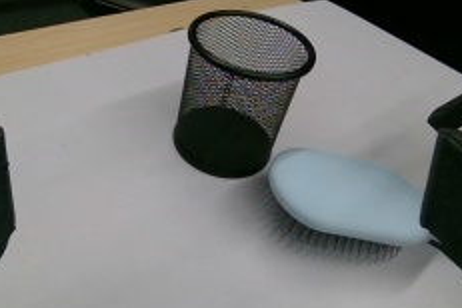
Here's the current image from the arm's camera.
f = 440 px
Prompt: Were this image turned on its side counterclockwise, would the brush at x=347, y=213 be shown below or above the cup at x=253, y=57?
Response: Above.

Prompt: Wedging a spacer between the cup at x=253, y=57 and the brush at x=347, y=213, should it be placed just right or left of the brush at x=347, y=213 in the image?
Response: Left.

